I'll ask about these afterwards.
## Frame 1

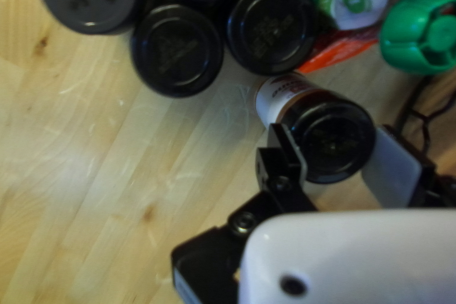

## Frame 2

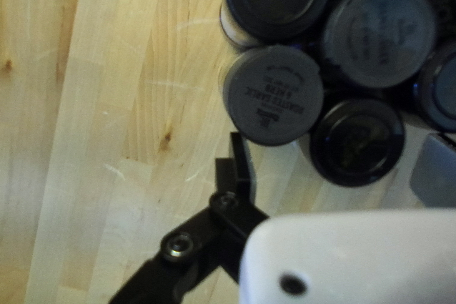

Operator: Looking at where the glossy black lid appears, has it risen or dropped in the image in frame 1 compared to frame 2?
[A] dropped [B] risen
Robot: [B]
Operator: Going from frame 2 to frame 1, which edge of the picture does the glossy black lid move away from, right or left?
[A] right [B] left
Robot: [A]
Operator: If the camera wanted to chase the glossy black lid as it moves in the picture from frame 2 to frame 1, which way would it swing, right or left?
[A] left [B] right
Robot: [A]
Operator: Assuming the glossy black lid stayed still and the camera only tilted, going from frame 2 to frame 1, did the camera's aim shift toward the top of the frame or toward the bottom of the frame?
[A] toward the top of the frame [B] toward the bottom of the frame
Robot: [B]
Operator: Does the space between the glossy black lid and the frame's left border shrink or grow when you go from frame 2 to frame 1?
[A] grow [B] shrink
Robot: [B]
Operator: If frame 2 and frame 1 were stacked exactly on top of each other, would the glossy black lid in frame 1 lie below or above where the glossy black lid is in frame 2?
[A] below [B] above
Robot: [B]
